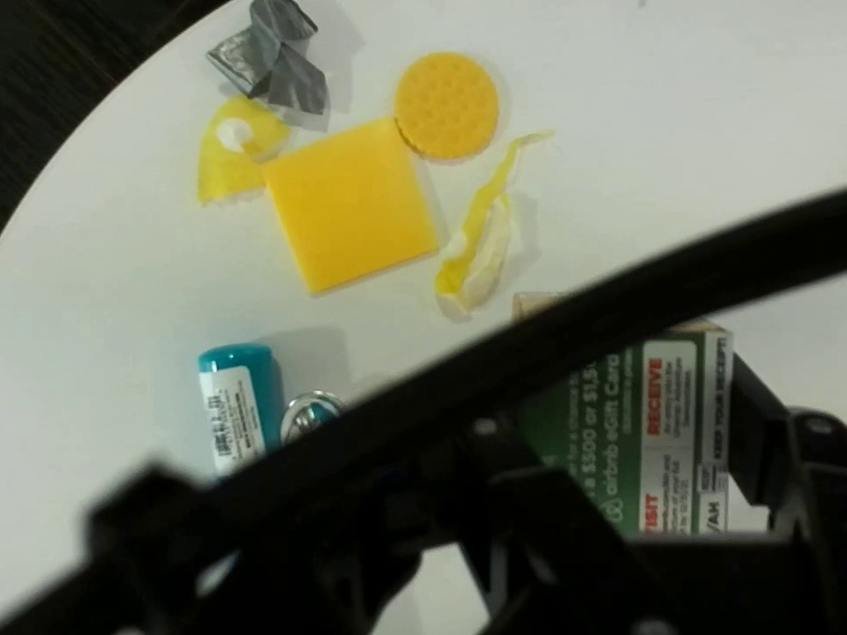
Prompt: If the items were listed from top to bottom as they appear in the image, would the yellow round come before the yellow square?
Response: yes

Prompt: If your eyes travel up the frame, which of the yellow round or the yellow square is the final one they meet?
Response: the yellow round

